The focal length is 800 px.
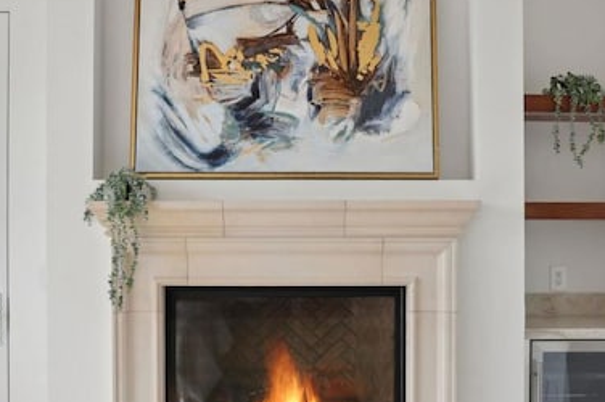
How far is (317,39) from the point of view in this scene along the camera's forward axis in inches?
130

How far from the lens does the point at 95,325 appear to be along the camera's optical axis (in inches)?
126

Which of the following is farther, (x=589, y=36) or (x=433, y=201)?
(x=589, y=36)

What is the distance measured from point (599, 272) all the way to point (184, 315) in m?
1.91

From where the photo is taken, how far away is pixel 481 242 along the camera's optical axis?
127 inches

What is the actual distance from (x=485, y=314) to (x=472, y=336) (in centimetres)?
10

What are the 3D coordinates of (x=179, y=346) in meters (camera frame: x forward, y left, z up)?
(3.24, 0.50, -0.59)

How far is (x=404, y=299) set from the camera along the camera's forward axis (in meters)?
3.22

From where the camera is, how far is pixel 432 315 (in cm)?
317

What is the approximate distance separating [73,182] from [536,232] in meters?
2.06

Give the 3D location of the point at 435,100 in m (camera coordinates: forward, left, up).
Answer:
(3.27, -0.54, 0.41)

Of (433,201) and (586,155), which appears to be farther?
(586,155)

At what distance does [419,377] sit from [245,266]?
0.82 metres

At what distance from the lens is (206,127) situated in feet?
10.7

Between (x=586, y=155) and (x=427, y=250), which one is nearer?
(x=427, y=250)

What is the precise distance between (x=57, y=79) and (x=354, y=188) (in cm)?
127

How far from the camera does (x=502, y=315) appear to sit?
3.22 m

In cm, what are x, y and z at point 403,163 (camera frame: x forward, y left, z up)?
(324, -40, 15)

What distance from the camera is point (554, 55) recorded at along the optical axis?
3718 millimetres

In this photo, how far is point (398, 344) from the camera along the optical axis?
3.24 meters

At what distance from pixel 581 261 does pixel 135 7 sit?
2274 mm
